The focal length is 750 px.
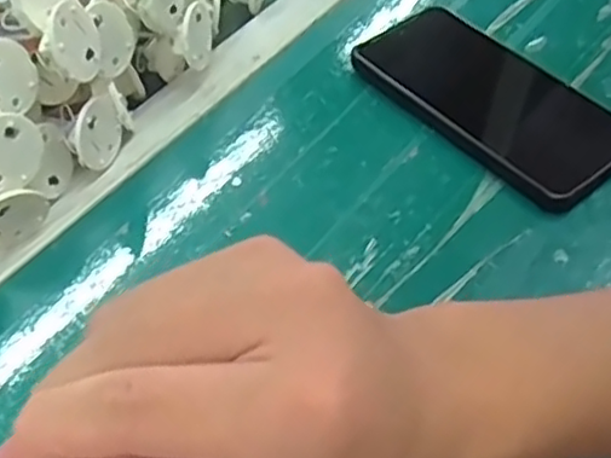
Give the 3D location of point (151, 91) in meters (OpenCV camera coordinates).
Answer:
(-0.096, -0.086, 0.478)

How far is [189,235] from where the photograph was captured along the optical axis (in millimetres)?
387

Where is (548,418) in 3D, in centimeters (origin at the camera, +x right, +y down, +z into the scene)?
(7.3, 5.7, 22.3)

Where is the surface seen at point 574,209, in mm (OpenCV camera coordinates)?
(138, -10, 383)

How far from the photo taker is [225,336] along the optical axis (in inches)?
6.75

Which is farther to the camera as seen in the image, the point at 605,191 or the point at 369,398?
the point at 605,191

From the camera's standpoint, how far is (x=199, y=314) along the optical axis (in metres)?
0.176

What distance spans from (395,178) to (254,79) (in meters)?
0.124

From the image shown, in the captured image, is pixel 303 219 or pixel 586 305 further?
pixel 303 219

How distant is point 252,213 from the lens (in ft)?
1.301

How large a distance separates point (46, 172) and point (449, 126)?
0.722ft

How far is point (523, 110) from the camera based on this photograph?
437mm

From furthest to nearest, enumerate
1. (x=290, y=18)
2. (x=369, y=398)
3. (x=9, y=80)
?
(x=290, y=18) > (x=9, y=80) > (x=369, y=398)

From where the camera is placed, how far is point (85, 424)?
16.3 centimetres

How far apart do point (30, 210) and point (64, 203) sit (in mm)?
34

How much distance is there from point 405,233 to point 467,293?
0.151ft

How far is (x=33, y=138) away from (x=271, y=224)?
124 millimetres

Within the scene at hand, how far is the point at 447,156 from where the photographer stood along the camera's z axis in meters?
0.414

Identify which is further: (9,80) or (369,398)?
(9,80)

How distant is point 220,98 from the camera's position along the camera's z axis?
463 millimetres

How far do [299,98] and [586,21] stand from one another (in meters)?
0.199

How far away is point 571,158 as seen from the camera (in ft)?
1.392

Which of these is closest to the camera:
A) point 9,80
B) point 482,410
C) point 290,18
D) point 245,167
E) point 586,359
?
point 482,410
